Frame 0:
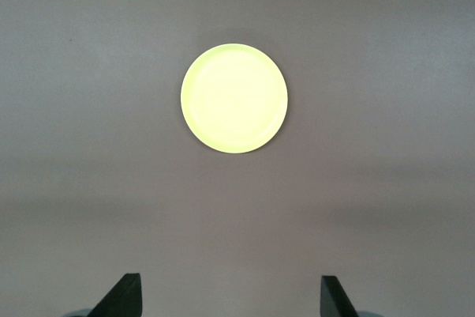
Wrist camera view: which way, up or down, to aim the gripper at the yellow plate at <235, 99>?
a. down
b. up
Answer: b.
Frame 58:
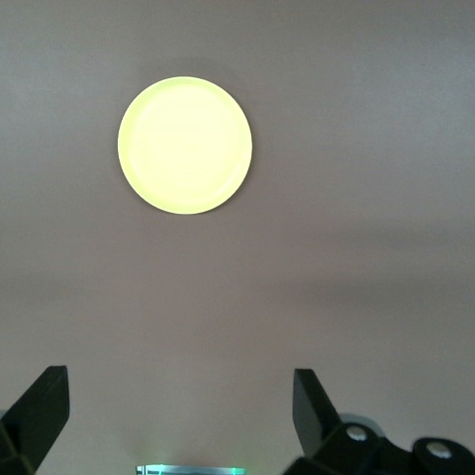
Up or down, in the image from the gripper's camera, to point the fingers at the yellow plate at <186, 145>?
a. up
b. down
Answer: a.
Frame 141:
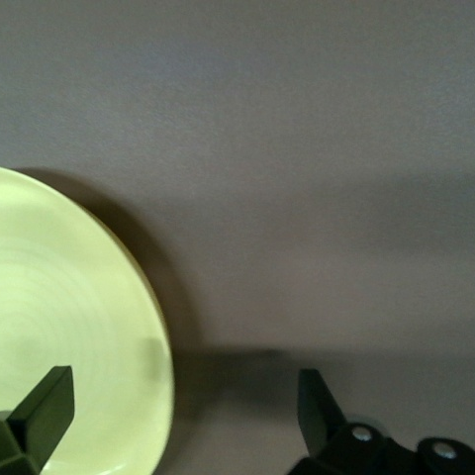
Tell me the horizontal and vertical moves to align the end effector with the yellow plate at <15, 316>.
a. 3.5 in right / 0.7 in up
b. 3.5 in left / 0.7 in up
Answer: b.
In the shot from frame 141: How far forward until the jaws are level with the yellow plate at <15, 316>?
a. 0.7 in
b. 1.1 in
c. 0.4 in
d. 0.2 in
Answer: b.
